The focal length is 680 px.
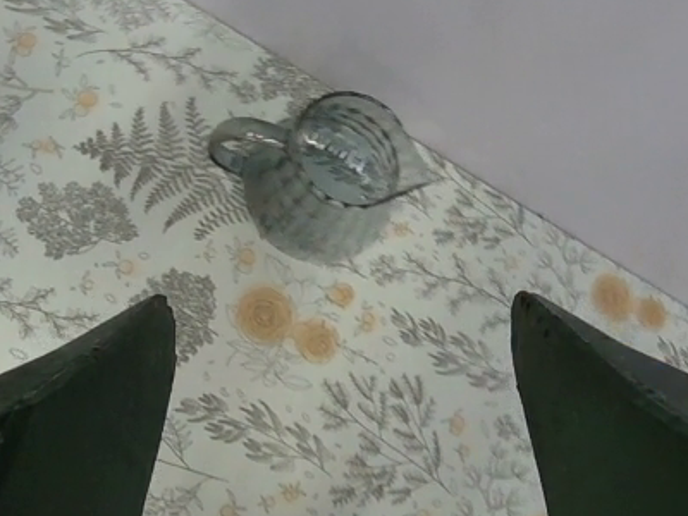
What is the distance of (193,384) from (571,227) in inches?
12.78

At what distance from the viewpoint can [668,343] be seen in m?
0.567

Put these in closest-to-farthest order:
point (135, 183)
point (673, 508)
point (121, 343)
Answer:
point (673, 508) < point (121, 343) < point (135, 183)

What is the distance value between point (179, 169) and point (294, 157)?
110 mm

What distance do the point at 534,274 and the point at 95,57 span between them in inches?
14.55

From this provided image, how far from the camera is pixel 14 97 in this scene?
44.7 centimetres

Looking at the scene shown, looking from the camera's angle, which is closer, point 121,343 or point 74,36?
point 121,343

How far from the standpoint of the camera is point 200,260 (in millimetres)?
463

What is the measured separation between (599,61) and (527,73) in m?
0.048

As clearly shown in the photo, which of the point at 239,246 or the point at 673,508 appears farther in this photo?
the point at 239,246

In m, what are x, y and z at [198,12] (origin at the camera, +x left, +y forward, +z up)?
(0.110, 0.501, 0.186)

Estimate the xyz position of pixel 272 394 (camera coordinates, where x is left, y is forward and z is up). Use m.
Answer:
(0.048, 0.459, -0.092)

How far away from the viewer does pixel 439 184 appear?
53.2 centimetres

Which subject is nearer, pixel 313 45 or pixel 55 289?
pixel 55 289

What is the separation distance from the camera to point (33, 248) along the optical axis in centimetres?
43.2

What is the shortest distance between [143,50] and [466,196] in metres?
0.270

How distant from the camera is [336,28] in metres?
0.457

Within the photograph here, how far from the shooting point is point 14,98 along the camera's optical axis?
447 mm

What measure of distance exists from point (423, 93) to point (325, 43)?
3.11 inches

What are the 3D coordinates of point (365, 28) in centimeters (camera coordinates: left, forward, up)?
(-1.4, 44.3, 15.4)

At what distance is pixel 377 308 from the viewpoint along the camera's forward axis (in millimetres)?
494

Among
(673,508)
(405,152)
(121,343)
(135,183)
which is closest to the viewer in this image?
(673,508)

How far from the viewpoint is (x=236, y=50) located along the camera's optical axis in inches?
19.82
